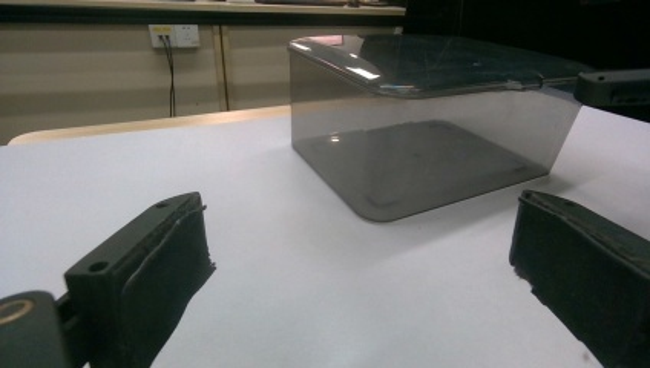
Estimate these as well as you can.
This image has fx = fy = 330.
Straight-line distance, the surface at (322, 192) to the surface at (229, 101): one hundred thirty-six centimetres.
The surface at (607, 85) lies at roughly twenty-one centimetres from the camera.
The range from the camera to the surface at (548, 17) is one hundred ten centimetres.
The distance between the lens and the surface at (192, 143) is thirty-four centimetres.
